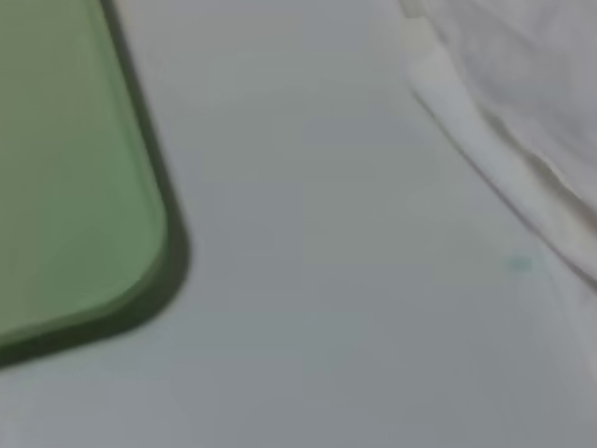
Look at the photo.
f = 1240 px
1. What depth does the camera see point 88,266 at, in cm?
Around 42.2cm
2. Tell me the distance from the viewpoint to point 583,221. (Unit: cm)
Around 43.5cm
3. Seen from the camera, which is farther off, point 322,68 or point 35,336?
Point 322,68
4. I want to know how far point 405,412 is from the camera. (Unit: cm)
Around 39.7cm
